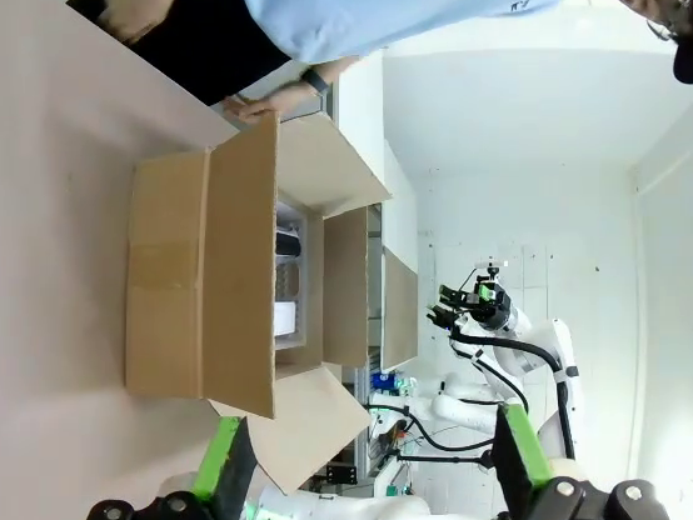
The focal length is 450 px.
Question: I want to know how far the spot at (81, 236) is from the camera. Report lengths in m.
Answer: 0.390 metres

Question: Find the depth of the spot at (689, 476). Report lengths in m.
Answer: 2.045 metres

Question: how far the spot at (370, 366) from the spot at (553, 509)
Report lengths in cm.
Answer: 199.5 centimetres

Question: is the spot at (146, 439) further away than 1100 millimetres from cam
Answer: no

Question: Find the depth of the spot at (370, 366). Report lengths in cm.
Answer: 202.7 centimetres

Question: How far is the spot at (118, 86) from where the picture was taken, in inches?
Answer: 17.2 inches

